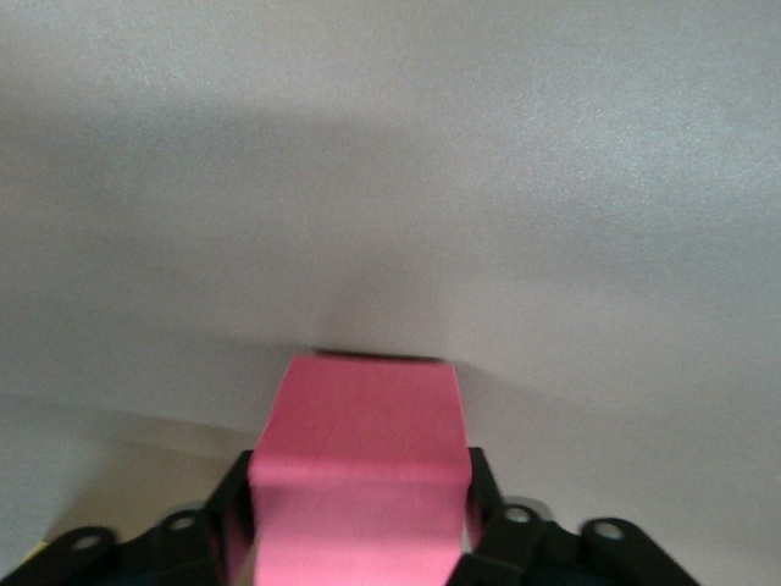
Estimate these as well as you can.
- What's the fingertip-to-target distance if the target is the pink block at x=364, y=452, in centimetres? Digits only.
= 3.2
